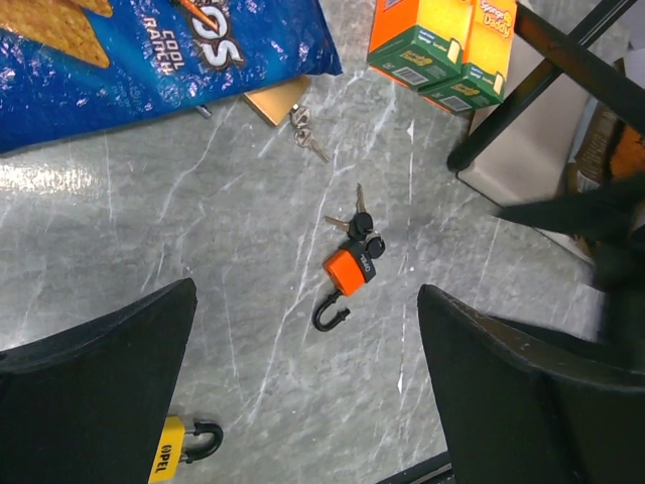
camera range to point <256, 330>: 0.36 metres
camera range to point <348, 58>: 0.40 metres
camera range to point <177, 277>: 0.32 metres
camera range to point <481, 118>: 0.50 metres
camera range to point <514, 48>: 0.54 metres
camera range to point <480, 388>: 0.09 metres
